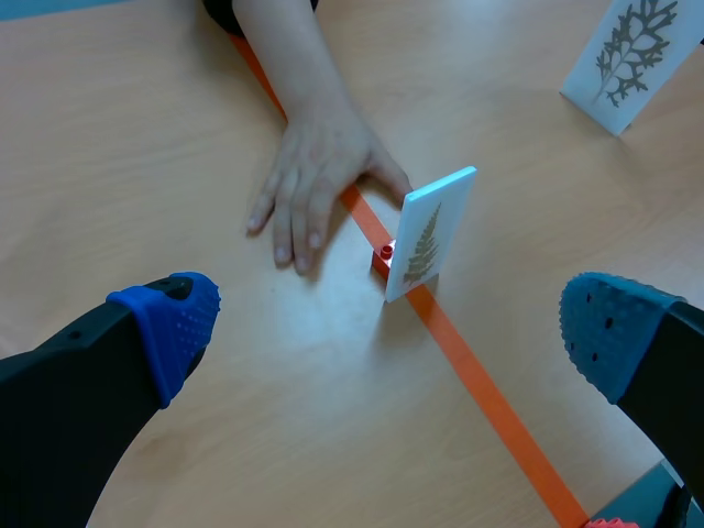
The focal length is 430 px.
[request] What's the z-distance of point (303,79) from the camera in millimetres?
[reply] approximately 394 millimeters
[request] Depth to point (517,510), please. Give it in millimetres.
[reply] approximately 274 millimeters
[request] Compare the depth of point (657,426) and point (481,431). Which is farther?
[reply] point (481,431)
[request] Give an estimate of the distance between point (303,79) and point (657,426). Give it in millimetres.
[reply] approximately 387 millimeters
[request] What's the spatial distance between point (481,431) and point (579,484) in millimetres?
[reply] approximately 71 millimeters
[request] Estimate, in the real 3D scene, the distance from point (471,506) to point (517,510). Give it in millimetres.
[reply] approximately 30 millimeters
